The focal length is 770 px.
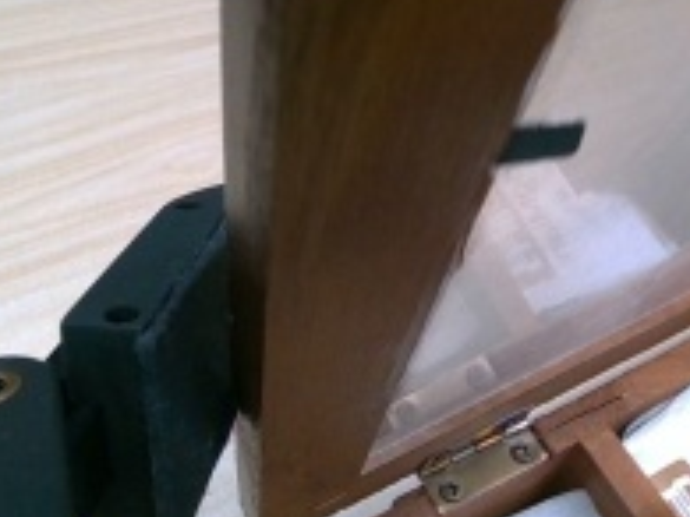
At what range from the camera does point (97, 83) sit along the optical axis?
28.1 centimetres

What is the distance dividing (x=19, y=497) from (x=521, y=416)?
0.356 feet

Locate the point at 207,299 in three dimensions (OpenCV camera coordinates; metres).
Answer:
(-0.014, 0.004, 0.082)

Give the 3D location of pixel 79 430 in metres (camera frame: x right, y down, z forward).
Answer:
(-0.023, 0.015, 0.070)

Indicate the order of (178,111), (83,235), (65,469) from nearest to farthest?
(65,469)
(83,235)
(178,111)

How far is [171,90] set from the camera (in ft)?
0.921

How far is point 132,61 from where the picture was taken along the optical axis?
29.0cm

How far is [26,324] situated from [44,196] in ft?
0.156

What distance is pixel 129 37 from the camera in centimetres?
29.9

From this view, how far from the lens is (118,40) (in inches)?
11.71

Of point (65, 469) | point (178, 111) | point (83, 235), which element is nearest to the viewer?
point (65, 469)

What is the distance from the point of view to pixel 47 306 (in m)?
0.221

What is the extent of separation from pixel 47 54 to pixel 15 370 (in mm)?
249

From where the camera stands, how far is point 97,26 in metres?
0.302

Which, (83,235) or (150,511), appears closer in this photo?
(150,511)

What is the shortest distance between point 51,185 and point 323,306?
0.654 ft

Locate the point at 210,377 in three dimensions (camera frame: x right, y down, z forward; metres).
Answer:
(-0.014, 0.012, 0.084)

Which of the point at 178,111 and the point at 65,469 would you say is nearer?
the point at 65,469

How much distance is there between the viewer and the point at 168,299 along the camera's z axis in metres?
0.075

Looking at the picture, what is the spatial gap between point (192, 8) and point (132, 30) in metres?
0.027

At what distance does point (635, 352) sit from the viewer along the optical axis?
157 mm

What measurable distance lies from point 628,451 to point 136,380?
0.350 feet
